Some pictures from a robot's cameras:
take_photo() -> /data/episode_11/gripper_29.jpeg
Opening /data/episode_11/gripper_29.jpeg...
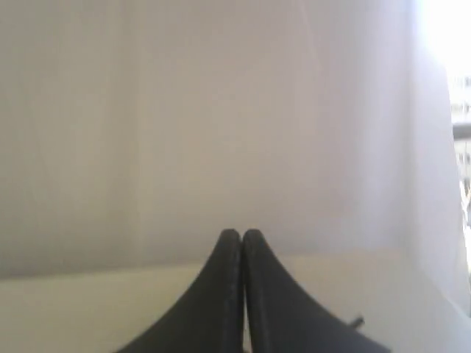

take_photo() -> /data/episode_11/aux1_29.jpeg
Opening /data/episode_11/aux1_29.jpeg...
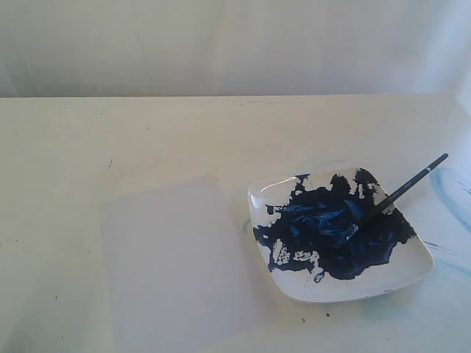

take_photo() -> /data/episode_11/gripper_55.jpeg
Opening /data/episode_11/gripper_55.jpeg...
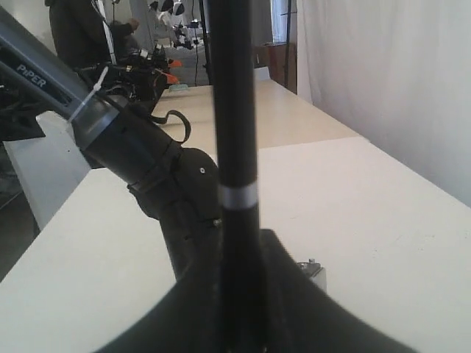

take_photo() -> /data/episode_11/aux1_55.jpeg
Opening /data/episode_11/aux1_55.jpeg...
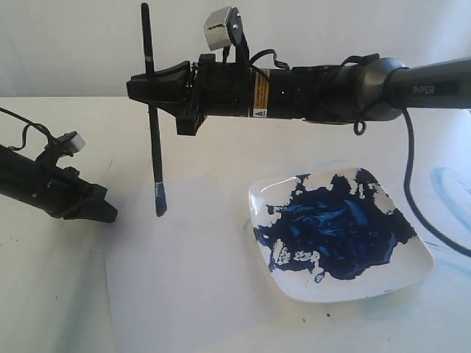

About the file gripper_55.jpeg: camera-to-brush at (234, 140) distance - 8 centimetres
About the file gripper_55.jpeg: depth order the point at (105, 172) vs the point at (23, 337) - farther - the point at (105, 172)
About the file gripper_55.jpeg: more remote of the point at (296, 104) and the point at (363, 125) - the point at (296, 104)
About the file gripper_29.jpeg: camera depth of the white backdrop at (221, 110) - 79 centimetres
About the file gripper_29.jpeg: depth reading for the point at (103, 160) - 81 centimetres
